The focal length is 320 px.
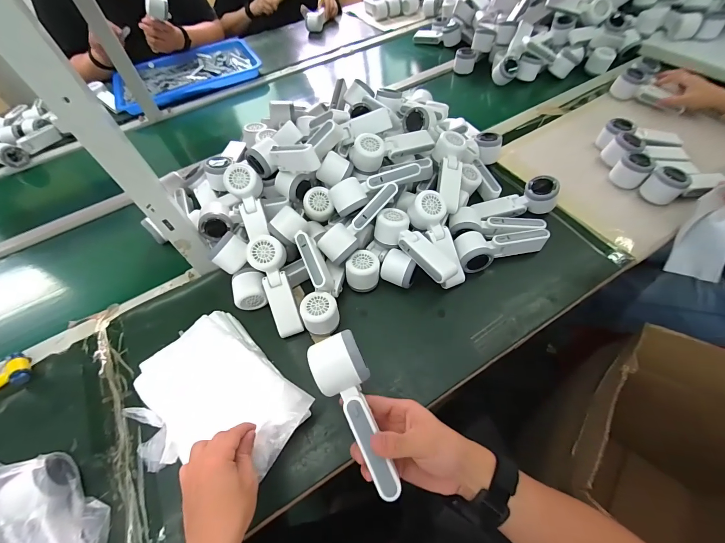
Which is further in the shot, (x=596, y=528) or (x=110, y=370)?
(x=110, y=370)

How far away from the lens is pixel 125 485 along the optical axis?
16.82 inches

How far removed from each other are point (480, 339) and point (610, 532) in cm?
25.0

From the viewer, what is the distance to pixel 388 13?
4.197 feet

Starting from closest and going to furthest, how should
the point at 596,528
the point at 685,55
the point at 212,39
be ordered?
the point at 596,528 → the point at 685,55 → the point at 212,39

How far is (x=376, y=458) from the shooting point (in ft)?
1.03

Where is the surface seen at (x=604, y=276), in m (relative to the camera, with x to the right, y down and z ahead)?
(0.405, 0.008, 0.536)

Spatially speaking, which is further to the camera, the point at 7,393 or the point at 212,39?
the point at 212,39

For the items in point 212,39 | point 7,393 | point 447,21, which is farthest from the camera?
point 212,39

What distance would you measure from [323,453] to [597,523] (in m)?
0.31

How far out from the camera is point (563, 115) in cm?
79.8

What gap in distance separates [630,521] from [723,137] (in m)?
1.21

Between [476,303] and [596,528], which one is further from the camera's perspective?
[476,303]

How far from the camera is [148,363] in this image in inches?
18.85

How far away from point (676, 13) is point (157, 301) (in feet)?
4.87

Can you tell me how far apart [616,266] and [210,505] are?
667mm

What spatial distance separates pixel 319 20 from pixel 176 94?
2.124 feet

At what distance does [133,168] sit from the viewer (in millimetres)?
430

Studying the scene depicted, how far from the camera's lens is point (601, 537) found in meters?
0.32

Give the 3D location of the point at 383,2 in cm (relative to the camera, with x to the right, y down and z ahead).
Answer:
(8.4, -105.4, 125.3)

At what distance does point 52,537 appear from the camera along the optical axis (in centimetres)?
36.4

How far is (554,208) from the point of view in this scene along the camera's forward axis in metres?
0.62

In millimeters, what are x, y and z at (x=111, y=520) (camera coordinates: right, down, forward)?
(-318, 316, 405)
